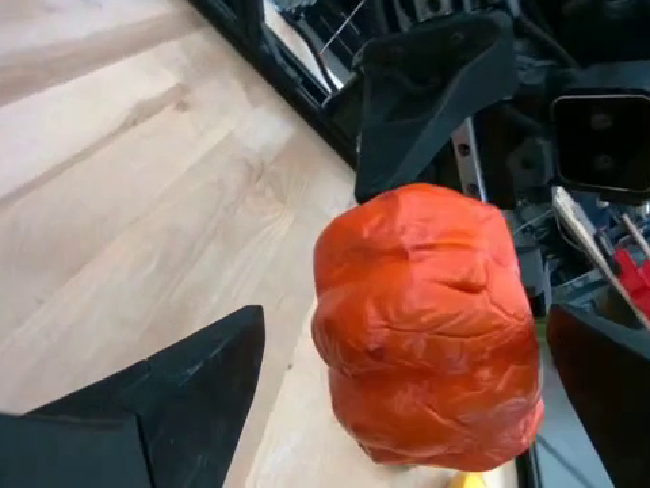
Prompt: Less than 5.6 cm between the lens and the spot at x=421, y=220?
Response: No

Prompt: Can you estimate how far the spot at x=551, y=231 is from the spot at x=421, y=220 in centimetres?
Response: 319.3 cm

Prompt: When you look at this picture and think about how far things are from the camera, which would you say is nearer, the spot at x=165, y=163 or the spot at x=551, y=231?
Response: The spot at x=165, y=163

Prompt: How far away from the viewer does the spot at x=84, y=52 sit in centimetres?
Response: 33.5 cm

